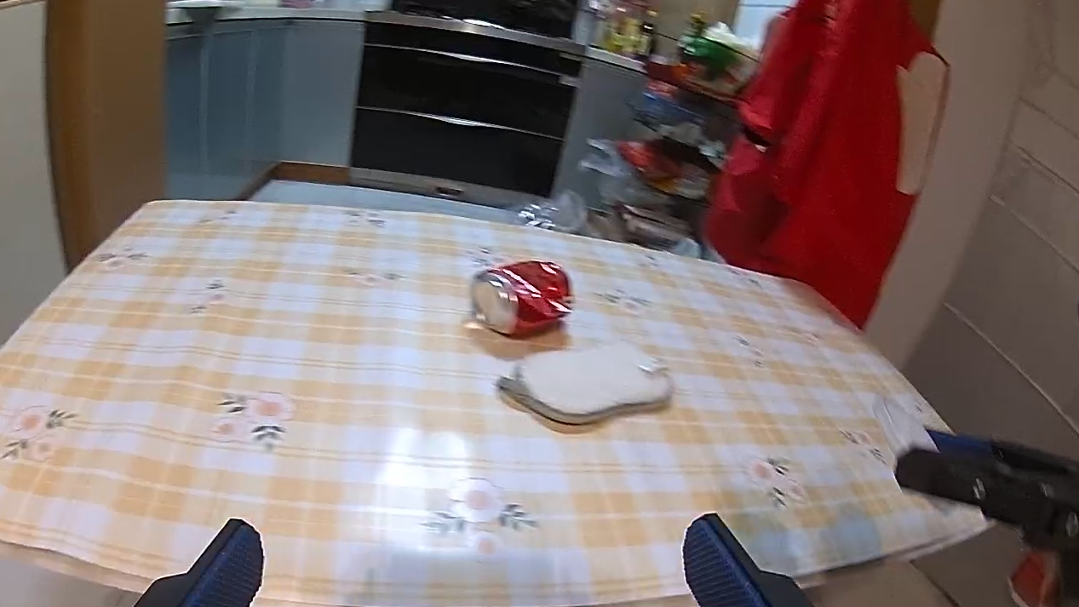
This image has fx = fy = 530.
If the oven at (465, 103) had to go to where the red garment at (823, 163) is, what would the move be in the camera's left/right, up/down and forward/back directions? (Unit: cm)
63.5 cm right, then 74.0 cm down, then 126.2 cm back.

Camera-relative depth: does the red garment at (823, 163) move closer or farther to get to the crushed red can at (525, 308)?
Closer.

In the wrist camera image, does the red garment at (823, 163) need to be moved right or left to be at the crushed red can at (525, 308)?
Left.

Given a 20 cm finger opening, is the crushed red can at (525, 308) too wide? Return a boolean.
False

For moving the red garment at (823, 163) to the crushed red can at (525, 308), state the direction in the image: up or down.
Down.

